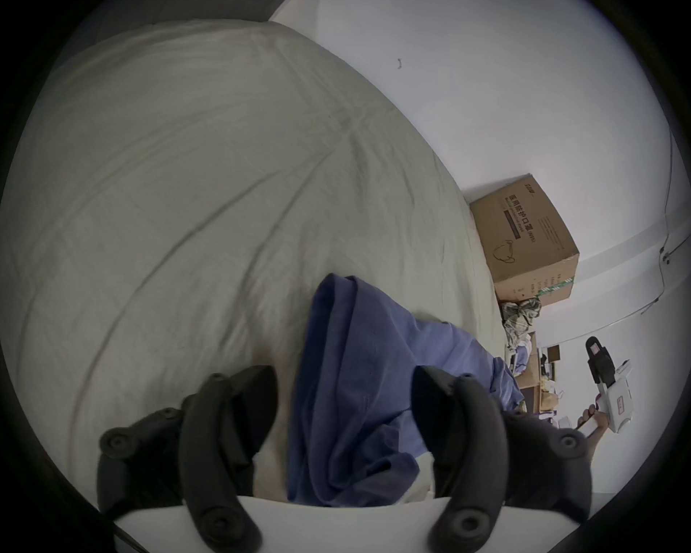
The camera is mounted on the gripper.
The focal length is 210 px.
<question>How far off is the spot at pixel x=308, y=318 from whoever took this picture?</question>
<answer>approx. 12.9 cm</answer>
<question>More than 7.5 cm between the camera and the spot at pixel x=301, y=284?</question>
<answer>yes</answer>
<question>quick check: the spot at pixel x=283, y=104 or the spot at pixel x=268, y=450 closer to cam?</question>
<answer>the spot at pixel x=268, y=450</answer>
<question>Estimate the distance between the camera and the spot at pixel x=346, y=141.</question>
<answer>approx. 24.6 cm</answer>
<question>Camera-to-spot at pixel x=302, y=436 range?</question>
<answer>approx. 9.6 cm</answer>
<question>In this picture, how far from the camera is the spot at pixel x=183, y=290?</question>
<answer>approx. 8.4 cm</answer>
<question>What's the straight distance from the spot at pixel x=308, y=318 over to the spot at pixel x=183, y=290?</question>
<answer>approx. 7.7 cm</answer>
